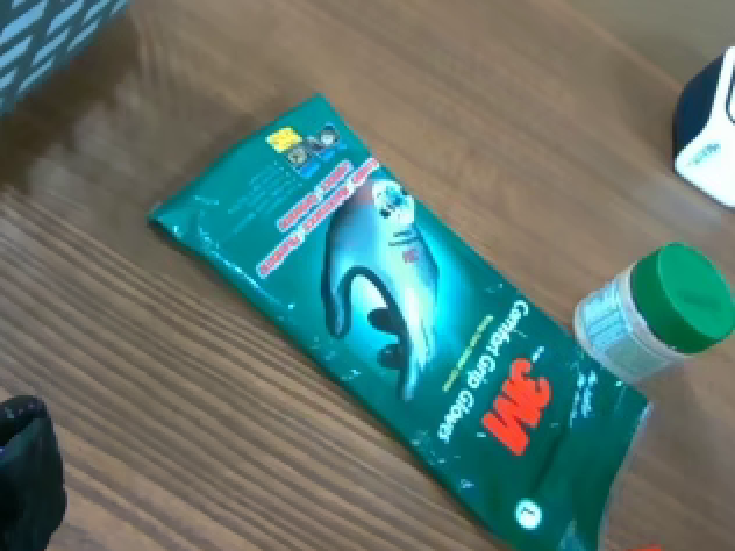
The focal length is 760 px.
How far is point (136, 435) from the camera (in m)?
0.33
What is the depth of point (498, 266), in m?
0.50
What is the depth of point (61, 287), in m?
0.34
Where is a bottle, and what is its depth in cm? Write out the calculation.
Pixel: (659, 315)
Opposite edges: (589, 351), (721, 277)
Apparent span = √((721 - 589)² + (351 - 277)²) = 151 px
Actual span ≈ 9.3 cm
Depth = focal length · actual span / apparent span = 760 · 9.3 / 151 = 46.8 cm
